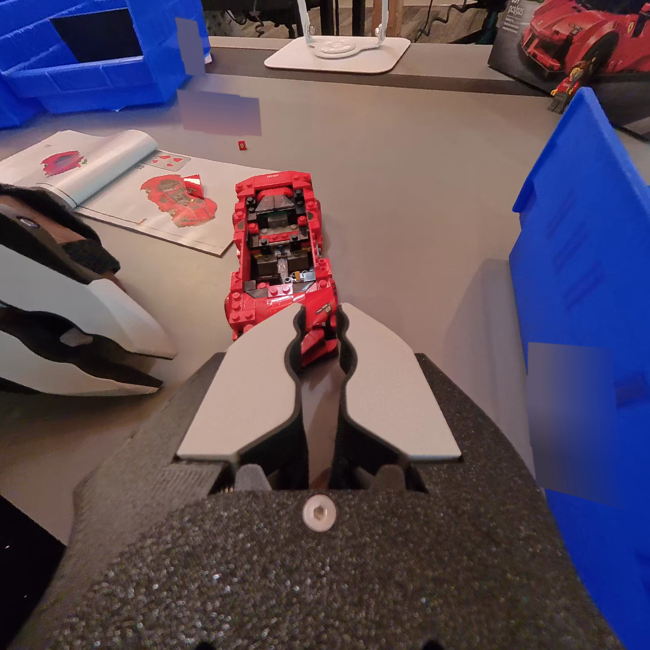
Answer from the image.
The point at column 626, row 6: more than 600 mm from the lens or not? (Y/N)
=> N
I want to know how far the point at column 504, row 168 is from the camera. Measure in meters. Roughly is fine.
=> 0.27 m
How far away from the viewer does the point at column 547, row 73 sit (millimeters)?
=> 331 mm
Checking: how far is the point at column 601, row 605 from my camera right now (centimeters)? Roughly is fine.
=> 9 cm
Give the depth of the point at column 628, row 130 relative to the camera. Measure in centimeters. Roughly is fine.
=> 29 cm
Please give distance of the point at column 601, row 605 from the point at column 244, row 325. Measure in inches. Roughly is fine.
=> 7 in
